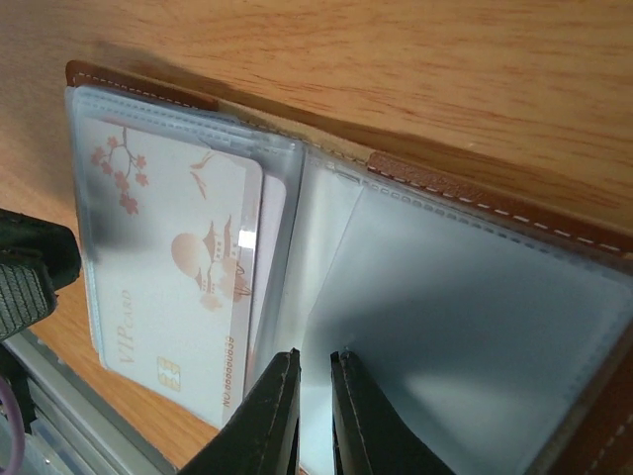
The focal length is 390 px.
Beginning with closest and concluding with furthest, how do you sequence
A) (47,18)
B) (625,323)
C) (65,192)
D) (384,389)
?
(625,323)
(384,389)
(47,18)
(65,192)

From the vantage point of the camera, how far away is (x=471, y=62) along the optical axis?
0.210ft

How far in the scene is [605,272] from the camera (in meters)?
0.061

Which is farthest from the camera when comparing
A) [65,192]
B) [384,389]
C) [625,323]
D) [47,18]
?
[65,192]

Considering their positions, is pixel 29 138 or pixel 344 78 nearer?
pixel 344 78

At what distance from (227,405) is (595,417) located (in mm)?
91

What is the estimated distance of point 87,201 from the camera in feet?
0.377

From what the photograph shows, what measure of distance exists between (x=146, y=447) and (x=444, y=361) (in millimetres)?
210

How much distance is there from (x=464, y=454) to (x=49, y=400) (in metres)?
0.295

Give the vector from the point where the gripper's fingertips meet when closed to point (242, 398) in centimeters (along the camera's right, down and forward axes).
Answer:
(-2.1, 1.3, 1.5)

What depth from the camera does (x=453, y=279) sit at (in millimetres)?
72

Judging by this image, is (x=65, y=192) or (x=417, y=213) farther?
(x=65, y=192)

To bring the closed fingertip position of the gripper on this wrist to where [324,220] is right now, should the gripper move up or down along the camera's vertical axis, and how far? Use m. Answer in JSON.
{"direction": "up", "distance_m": 0.037}

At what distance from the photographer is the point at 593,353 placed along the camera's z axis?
0.064 m

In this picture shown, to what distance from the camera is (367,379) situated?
0.247 feet

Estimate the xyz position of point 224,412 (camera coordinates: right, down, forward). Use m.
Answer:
(-0.027, 0.054, 0.117)

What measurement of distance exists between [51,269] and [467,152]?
11.0cm

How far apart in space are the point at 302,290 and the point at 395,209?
0.102ft

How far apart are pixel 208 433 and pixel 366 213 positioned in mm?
125

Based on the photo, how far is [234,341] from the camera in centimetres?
10.3

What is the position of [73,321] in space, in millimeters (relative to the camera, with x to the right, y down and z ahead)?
(-126, 45, 202)

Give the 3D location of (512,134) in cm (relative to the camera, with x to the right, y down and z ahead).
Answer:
(3.3, -1.7, 6.4)

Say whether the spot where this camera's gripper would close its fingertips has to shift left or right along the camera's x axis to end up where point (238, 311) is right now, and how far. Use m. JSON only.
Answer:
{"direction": "left", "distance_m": 0.020}

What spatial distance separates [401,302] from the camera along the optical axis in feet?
0.259

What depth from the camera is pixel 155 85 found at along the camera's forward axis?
0.110 meters

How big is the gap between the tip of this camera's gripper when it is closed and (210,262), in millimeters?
38

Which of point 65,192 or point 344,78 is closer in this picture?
point 344,78
